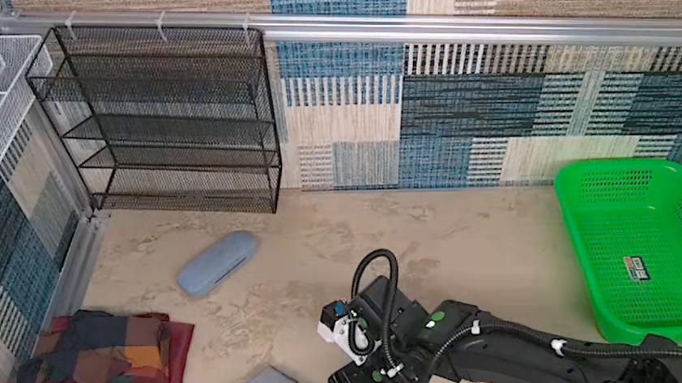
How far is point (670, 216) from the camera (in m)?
1.148
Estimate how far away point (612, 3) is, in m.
0.976
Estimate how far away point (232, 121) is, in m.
1.136
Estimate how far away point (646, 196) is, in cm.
119.0
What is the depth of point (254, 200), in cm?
104.8
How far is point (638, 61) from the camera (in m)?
1.065
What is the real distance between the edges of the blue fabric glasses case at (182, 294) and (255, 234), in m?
0.176
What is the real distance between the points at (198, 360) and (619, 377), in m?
0.692
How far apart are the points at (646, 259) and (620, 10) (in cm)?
43.7
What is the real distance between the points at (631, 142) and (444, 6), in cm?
48.8
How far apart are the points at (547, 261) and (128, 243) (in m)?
0.786
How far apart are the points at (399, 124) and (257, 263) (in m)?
0.374
